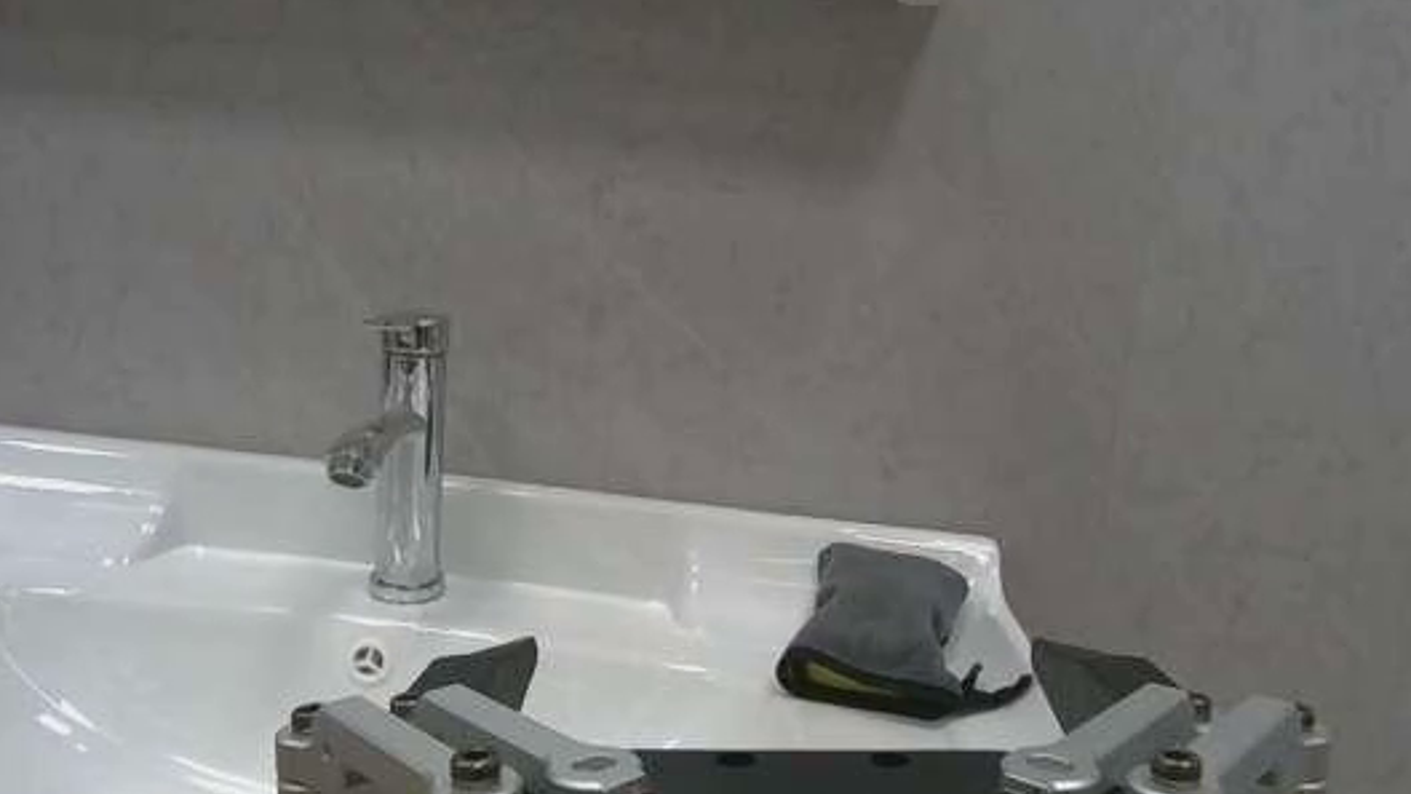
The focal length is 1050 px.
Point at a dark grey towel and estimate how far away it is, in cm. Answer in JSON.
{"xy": [869, 645], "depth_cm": 59.7}
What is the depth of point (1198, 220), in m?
0.723
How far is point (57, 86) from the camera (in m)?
0.731
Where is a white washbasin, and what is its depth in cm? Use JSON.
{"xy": [116, 610], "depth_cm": 64.8}
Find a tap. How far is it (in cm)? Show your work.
Position in the image: (412, 410)
Edge pixels: (383, 599), (389, 316)
Size in pixels = √((389 - 383)² + (599 - 316)²) = 283 px
Real size ≈ 19.1 cm
Distance from the camera = focal length × real size / size in pixels = 1050 × 19.1 / 283 = 70.9 cm
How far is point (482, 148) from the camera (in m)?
0.728
